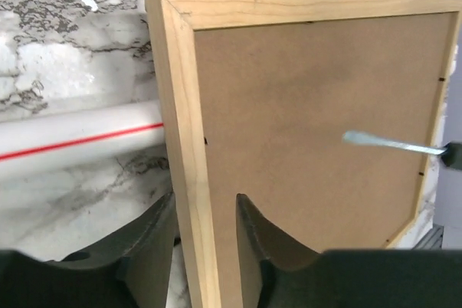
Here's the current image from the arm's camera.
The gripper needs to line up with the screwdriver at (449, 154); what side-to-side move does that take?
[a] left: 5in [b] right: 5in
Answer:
b
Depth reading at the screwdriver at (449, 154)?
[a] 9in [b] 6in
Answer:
b
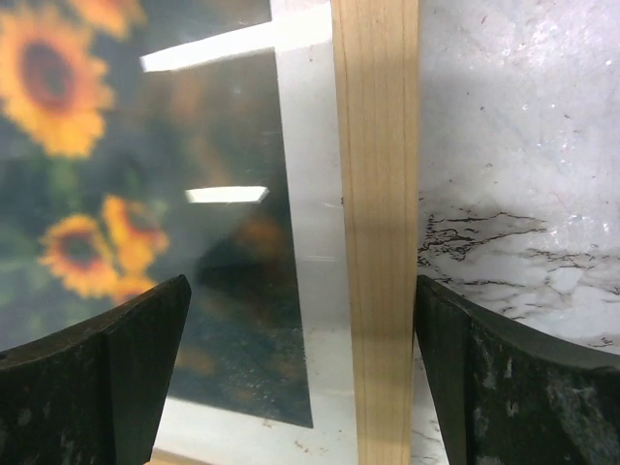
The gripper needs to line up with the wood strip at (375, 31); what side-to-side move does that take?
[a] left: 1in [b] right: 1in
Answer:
b
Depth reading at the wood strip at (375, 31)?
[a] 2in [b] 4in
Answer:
b
